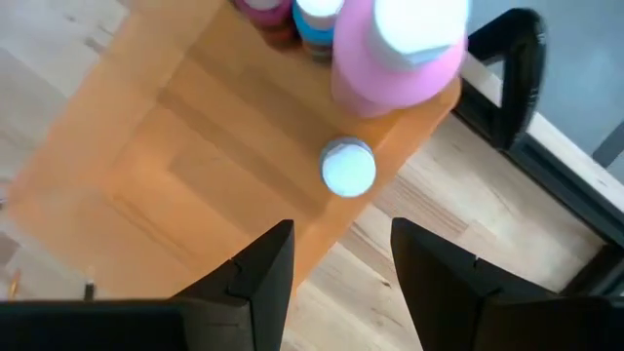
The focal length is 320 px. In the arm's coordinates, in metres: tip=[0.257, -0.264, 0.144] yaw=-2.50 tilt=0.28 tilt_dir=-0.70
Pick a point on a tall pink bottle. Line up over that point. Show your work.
Tall pink bottle: pixel (395, 49)
Where the gripper would land: (345, 200)
Error right in the image ≈ 0.012 m
Error up in the image ≈ 0.057 m
Image right, in the arm's axes = (cos(yaw), sin(yaw)) = (cos(-2.50), sin(-2.50)) = (-0.801, -0.598)
Image up, in the arm's axes = (-sin(yaw), cos(yaw)) = (0.598, -0.801)
Move = error right * image right + error up * image up = 0.012 * (-0.801, -0.598) + 0.057 * (0.598, -0.801) = (0.024, -0.053) m
Target = tip + move = (0.257, -0.264) + (0.024, -0.053) = (0.281, -0.317) m
Length of the move = sqrt(0.024^2 + (-0.053)^2) = 0.058 m
Lined up to begin with (within 0.02 m)? 0.058 >= 0.02, so no
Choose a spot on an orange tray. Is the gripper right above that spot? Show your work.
Orange tray: pixel (147, 196)
Where the gripper would land: (345, 200)
Error right in the image ≈ -0.167 m
Error up in the image ≈ -0.014 m
Image right, in the arm's axes = (cos(yaw), sin(yaw)) = (cos(-2.50), sin(-2.50)) = (-0.801, -0.598)
Image up, in the arm's axes = (-sin(yaw), cos(yaw)) = (0.598, -0.801)
Move = error right * image right + error up * image up = -0.167 * (-0.801, -0.598) + (-0.014) * (0.598, -0.801) = (0.125, 0.111) m
Target = tip + move = (0.257, -0.264) + (0.125, 0.111) = (0.382, -0.153) m
Length of the move = sqrt(0.125^2 + 0.111^2) = 0.167 m
Lined up (within 0.02 m)? 0.167 >= 0.02, so no
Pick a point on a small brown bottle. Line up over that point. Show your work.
Small brown bottle: pixel (348, 169)
Where the gripper would land: (345, 200)
Error right in the image ≈ 0.001 m
Error up in the image ≈ 0.017 m
Image right, in the arm's axes = (cos(yaw), sin(yaw)) = (cos(-2.50), sin(-2.50)) = (-0.801, -0.598)
Image up, in the arm's axes = (-sin(yaw), cos(yaw)) = (0.598, -0.801)
Move = error right * image right + error up * image up = 0.001 * (-0.801, -0.598) + 0.017 * (0.598, -0.801) = (0.009, -0.014) m
Target = tip + move = (0.257, -0.264) + (0.009, -0.014) = (0.266, -0.278) m
Length of the move = sqrt(0.009^2 + (-0.014)^2) = 0.017 m
Lined up to begin with (within 0.02 m)? 0.017 < 0.02, so yes
